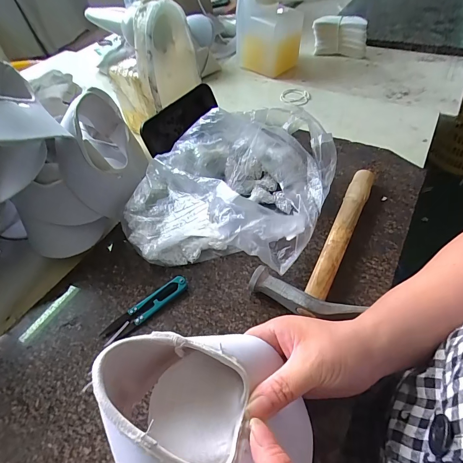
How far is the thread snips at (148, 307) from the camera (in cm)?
34.5
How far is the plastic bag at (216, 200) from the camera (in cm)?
39.8
